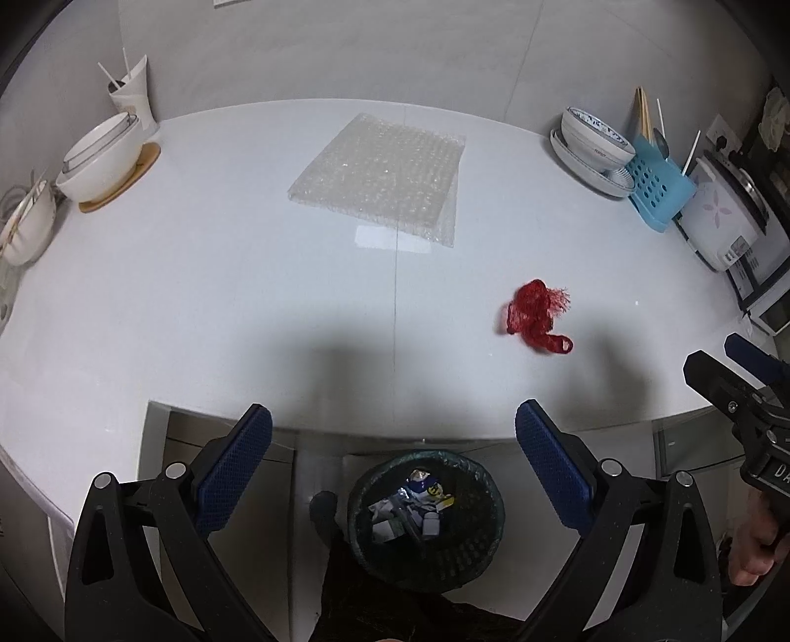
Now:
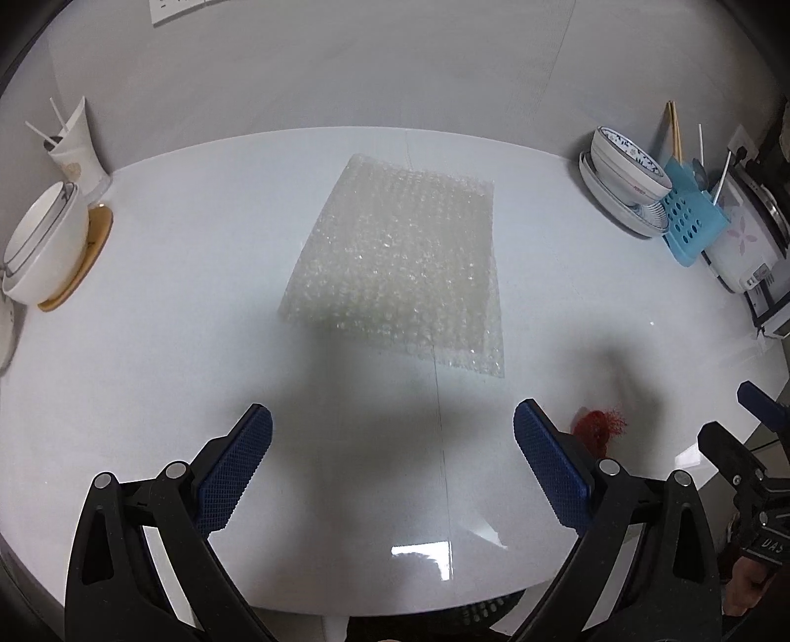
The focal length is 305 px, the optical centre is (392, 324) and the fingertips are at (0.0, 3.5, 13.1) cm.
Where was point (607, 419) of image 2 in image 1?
[549, 292]
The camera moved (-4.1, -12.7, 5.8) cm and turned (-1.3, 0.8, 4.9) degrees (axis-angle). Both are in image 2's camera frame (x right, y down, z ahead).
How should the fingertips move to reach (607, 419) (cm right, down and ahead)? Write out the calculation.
In image 1: (549, 292)
Lens distortion: too large to triangulate
Estimated depth ≈ 20.1 cm
Right of the camera ≈ 18.2 cm
Down from the camera ≈ 8.0 cm
From the fingertips = (right, down, depth) − fingertips = (18.2, 8.0, 20.1) − (0.0, 3.5, 13.1) = (18.2, 4.5, 7.0) cm
Between the fingers? no
